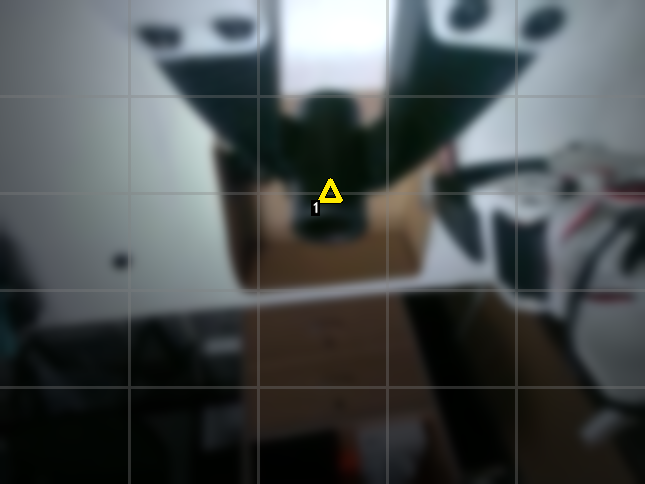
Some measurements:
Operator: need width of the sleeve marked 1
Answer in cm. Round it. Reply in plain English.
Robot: Measured across, the sleeve marked 1 comes to 2 centimetres.
